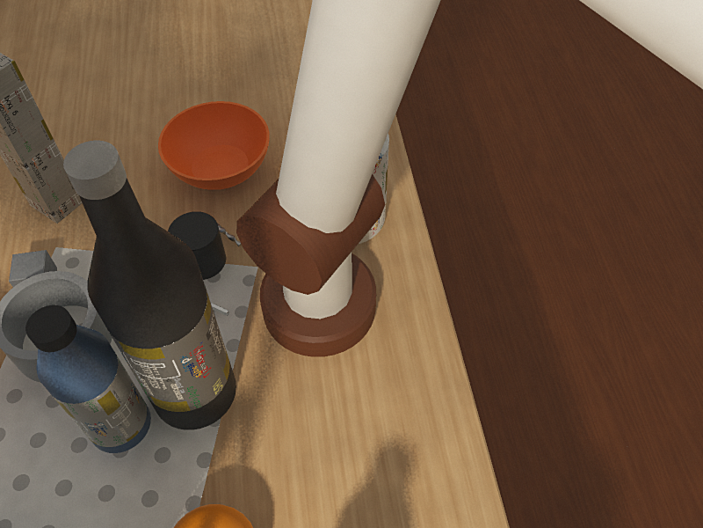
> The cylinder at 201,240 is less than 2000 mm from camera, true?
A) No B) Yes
B
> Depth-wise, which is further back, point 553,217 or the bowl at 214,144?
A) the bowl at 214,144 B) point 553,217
B
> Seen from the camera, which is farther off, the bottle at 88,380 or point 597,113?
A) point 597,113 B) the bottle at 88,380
A
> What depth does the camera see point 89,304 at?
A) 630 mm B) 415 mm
A
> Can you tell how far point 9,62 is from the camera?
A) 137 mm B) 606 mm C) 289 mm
B
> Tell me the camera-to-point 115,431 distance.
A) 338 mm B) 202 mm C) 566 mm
C
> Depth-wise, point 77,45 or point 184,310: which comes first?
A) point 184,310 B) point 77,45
A
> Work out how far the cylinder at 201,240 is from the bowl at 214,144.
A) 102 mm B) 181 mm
B
